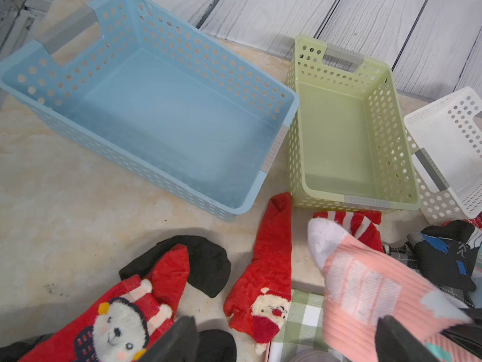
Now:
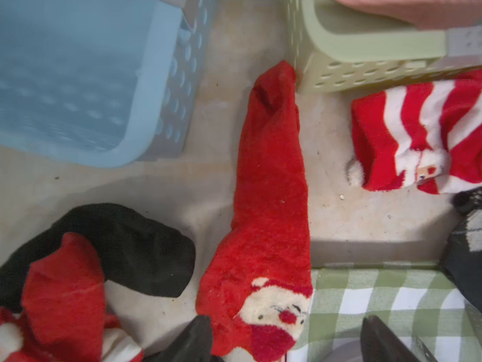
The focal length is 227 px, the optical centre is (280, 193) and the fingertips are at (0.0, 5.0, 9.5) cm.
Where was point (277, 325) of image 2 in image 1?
[270, 318]
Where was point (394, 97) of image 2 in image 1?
[331, 214]
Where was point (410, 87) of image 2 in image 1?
[337, 211]
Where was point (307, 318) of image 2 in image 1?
[285, 322]
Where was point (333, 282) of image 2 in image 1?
[300, 300]
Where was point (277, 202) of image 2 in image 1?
[276, 251]
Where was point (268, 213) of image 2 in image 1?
[271, 256]
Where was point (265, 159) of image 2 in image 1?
[273, 231]
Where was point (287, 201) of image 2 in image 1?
[282, 252]
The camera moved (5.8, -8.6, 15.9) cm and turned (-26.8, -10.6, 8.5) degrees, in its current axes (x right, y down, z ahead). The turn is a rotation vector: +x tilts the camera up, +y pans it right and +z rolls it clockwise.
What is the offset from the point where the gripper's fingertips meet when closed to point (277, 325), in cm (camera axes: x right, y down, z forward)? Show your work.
Same point in image 1: (270, 318)
Lens distortion: small
With the camera's turn undone = (270, 318) rotated by (26.8, 10.6, -8.5) degrees = (321, 199)
Parallax in y = 199 - 325 = -126 px
Pixels from centre = 199 - 193 = 6 px
Depth = (focal length × move down - pixels from centre × move ahead) / parallax = (227 × (-8.6) - 6 × 15.9) / (-126) = (-1952.2 - 95.4) / (-126) = -2047.6 / (-126) = 16.3 cm
Right of the camera ≈ -0.2 cm
Down from the camera ≈ 8.8 cm
Offset = (right, down, depth) - fingertips = (-0.2, 8.8, 16.3) - (0.0, 5.0, 9.5) = (-0.2, 3.8, 6.8) cm
If I closed now, would that point be between the fingertips? no
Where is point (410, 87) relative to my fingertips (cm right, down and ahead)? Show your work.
Same point in image 1: (337, 211)
Lens distortion: small
With the camera's turn undone = (337, 211) rotated by (26.8, 10.6, -8.5) degrees = (386, 83)
Parallax in x = 386 - 410 = -24 px
Pixels from centre = 386 - 280 = 106 px
Depth = (focal length × move right - pixels from centre × move ahead) / parallax = (227 × 5.8 - 106 × 15.9) / (-24) = (1316.6 - 1685.4) / (-24) = -368.8 / (-24) = 15.4 cm
Right of the camera ≈ 8.9 cm
Down from the camera ≈ -6.8 cm
Offset = (right, down, depth) - fingertips = (8.9, -6.8, 15.4) - (0.0, 5.0, 9.5) = (8.9, -11.8, 5.9) cm
If I closed now, would that point be between the fingertips? no
